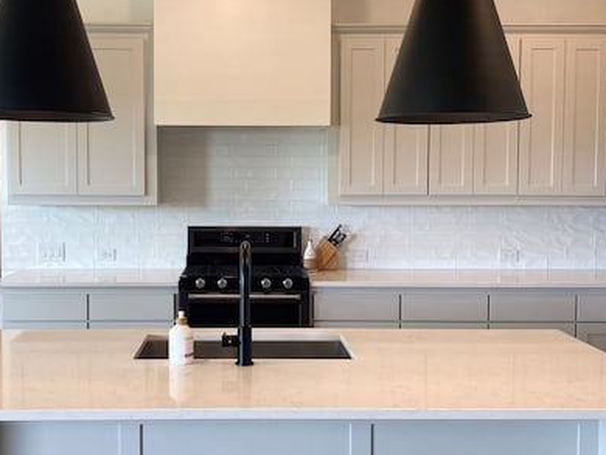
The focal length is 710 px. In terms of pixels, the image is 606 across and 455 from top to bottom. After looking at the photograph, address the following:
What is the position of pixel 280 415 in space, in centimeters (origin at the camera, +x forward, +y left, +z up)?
(176, 6, -46)

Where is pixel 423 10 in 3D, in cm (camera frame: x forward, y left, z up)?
(207, -35, 63)

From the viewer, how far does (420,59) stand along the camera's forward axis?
2.05 meters

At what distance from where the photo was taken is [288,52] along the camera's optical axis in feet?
13.1

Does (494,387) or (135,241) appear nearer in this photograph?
(494,387)

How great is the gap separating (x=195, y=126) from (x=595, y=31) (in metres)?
2.41

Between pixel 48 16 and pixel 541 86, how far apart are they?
10.3 feet

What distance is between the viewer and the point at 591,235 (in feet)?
15.4

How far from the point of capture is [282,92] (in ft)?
13.1

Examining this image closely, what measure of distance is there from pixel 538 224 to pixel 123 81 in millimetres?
2743

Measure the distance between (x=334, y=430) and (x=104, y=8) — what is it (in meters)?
3.26

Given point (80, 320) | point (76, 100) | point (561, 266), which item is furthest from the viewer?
point (561, 266)

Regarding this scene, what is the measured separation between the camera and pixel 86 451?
2017 millimetres

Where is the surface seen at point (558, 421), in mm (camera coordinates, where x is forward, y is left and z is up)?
(2104, -731, -558)

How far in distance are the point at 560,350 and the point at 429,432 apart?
0.68m

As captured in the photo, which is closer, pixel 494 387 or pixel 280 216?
pixel 494 387

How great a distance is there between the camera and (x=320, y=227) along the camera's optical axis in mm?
4563

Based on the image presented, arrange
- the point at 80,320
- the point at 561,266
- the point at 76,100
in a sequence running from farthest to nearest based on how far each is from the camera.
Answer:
the point at 561,266 > the point at 80,320 > the point at 76,100

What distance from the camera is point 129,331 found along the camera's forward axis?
8.52 feet

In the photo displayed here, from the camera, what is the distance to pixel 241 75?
3985mm

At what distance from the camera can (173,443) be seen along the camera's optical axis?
6.60ft

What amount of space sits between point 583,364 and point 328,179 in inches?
87.5

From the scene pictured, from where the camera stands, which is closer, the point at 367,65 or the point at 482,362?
the point at 482,362
